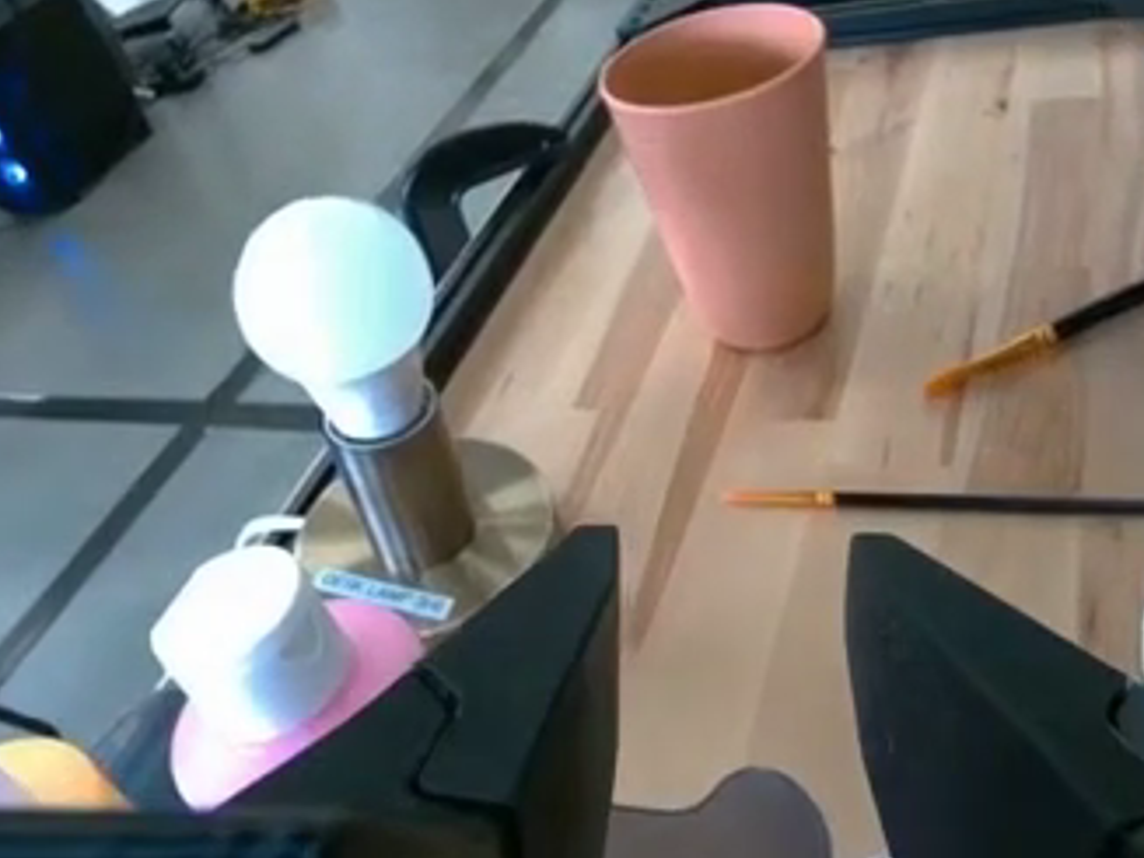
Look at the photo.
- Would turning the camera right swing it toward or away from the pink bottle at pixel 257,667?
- away from
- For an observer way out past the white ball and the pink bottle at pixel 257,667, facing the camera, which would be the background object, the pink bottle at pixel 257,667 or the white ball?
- the pink bottle
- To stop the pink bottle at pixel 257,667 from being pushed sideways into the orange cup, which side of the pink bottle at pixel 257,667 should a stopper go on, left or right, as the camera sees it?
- right
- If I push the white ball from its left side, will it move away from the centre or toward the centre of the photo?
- toward the centre
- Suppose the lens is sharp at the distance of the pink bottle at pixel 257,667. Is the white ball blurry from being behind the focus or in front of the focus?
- behind the focus
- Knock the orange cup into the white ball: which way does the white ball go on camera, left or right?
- left
